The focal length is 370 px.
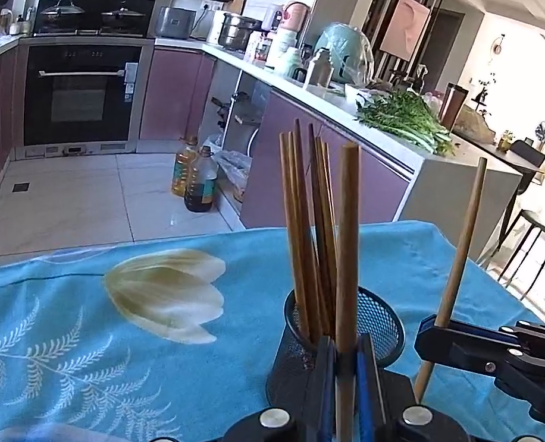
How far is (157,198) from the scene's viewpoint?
6.559 ft

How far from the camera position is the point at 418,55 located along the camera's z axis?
3.707 m

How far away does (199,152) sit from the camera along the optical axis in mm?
1895

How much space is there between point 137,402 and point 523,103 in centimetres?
606.8

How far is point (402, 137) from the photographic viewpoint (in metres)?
0.922

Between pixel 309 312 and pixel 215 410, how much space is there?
11.2cm

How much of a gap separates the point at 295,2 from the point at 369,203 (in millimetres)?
1290

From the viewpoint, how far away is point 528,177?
208.8 centimetres

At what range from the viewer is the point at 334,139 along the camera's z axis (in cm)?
109.8

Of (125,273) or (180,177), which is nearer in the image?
(125,273)

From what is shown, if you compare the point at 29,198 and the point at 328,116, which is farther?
the point at 29,198

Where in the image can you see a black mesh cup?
[381, 321]

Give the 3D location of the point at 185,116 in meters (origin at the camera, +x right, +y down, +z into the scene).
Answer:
(-0.621, -0.729, 2.448)

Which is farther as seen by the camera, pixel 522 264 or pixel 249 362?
pixel 522 264

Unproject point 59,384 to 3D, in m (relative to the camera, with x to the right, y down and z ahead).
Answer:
(-0.180, 0.123, 0.239)

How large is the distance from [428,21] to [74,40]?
3.531 meters

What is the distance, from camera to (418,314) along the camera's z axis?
415mm

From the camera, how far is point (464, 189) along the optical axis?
3.088 feet

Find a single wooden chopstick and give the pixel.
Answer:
(348, 285)

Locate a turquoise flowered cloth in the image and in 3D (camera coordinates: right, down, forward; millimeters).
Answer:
(41,344), at (-205, 98, 258)
